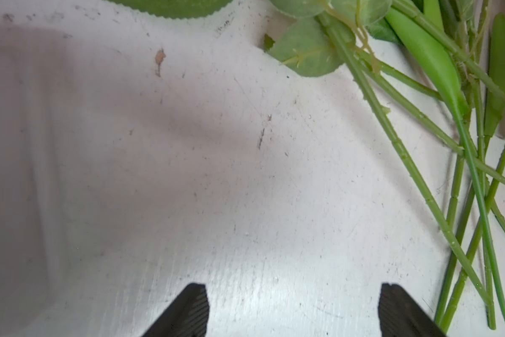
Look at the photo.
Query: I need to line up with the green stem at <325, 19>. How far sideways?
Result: right by 0.6 inches
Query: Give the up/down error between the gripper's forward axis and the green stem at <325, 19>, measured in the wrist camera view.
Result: up by 3.0 inches
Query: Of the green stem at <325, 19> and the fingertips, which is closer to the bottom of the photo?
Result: the fingertips
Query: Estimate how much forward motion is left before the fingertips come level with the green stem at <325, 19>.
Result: around 2.8 inches
